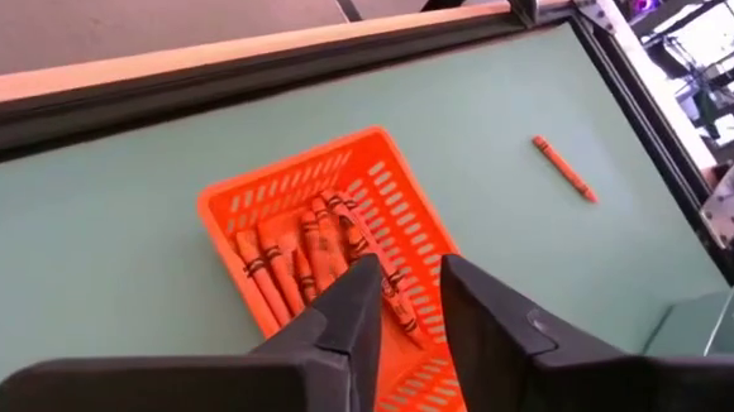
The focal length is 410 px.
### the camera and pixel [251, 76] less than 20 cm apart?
No

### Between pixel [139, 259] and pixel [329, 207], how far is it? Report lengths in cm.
10.9 cm

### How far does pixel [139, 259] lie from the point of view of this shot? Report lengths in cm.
21.4 cm

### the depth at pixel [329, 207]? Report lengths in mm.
260 mm

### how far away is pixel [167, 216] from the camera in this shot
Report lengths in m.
0.228 m

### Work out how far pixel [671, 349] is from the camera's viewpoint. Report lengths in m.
0.359 m

